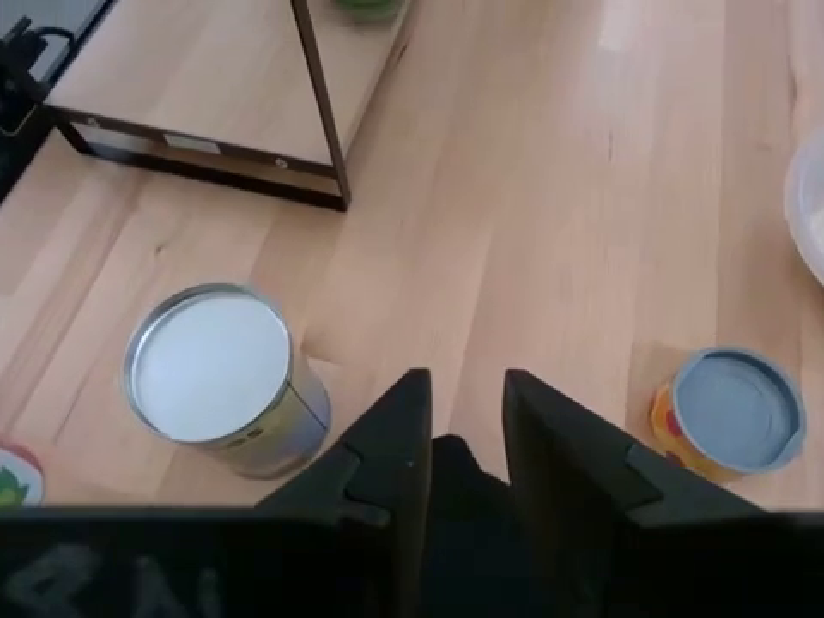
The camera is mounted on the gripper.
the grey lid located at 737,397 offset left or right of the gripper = Right by 0.151m
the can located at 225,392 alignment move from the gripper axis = Left by 0.086m / down by 0.053m
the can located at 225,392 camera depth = 0.221m
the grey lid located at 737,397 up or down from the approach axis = Down
